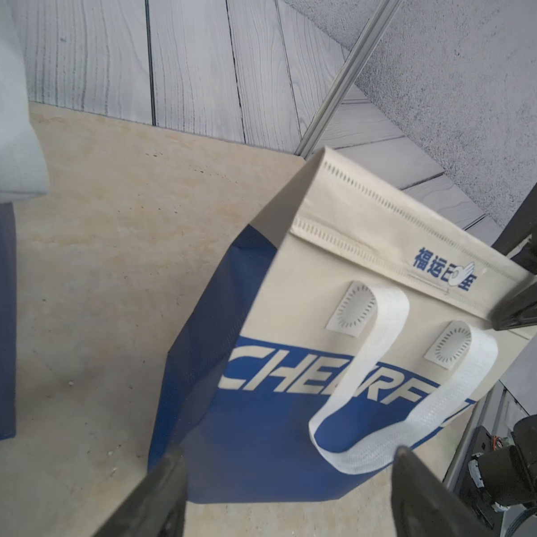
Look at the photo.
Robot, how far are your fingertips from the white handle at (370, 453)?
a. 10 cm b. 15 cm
b
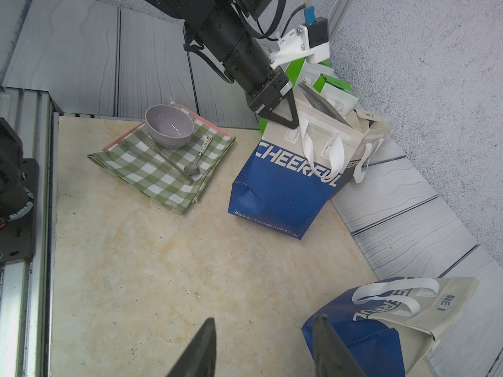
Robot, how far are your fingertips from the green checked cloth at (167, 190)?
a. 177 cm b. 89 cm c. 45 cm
c
